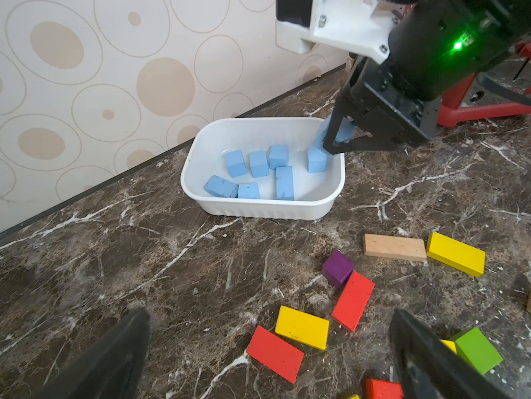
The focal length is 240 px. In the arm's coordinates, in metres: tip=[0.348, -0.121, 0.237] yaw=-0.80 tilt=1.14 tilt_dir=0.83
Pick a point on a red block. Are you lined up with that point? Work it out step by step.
Red block: at (273, 352)
Going straight down, the gripper lands at: (295, 361)
Offset right in the image: about -0.023 m
Offset up in the image: about 0.009 m
Image right, in the arm's axes = (cos(yaw), sin(yaw)) = (cos(-0.80), sin(-0.80)) = (0.697, -0.717)
Image up, in the arm's axes = (-sin(yaw), cos(yaw)) = (0.717, 0.697)
Move = offset right * image right + offset up * image up = -0.023 * (0.697, -0.717) + 0.009 * (0.717, 0.697) = (-0.010, 0.023) m
Target = tip + move = (0.348, -0.121) + (-0.010, 0.023) = (0.338, -0.098) m
Length of the move = sqrt((-0.010)^2 + 0.023^2) = 0.025 m
Lined up (within 0.02 m)? 0.025 >= 0.02, so no
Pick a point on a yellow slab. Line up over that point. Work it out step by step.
Yellow slab: at (299, 326)
Going straight down, the gripper lands at: (295, 361)
Offset right in the image: about 0.007 m
Offset up in the image: about 0.032 m
Image right, in the arm's axes = (cos(yaw), sin(yaw)) = (cos(-0.80), sin(-0.80)) = (0.697, -0.717)
Image up, in the arm's axes = (-sin(yaw), cos(yaw)) = (0.717, 0.697)
Move = offset right * image right + offset up * image up = 0.007 * (0.697, -0.717) + 0.032 * (0.717, 0.697) = (0.028, 0.017) m
Target = tip + move = (0.348, -0.121) + (0.028, 0.017) = (0.376, -0.104) m
Length of the move = sqrt(0.028^2 + 0.017^2) = 0.033 m
Lined up already (within 0.02 m)? 0.033 >= 0.02, so no
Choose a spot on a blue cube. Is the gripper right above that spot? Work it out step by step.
Blue cube: at (259, 157)
Going straight down, the gripper lands at: (295, 361)
Offset right in the image: about -0.041 m
Offset up in the image: about 0.273 m
Image right, in the arm's axes = (cos(yaw), sin(yaw)) = (cos(-0.80), sin(-0.80)) = (0.697, -0.717)
Image up, in the arm's axes = (-sin(yaw), cos(yaw)) = (0.717, 0.697)
Move = offset right * image right + offset up * image up = -0.041 * (0.697, -0.717) + 0.273 * (0.717, 0.697) = (0.167, 0.220) m
Target = tip + move = (0.348, -0.121) + (0.167, 0.220) = (0.515, 0.099) m
Length of the move = sqrt(0.167^2 + 0.220^2) = 0.276 m
Lined up (within 0.02 m)? 0.276 >= 0.02, so no
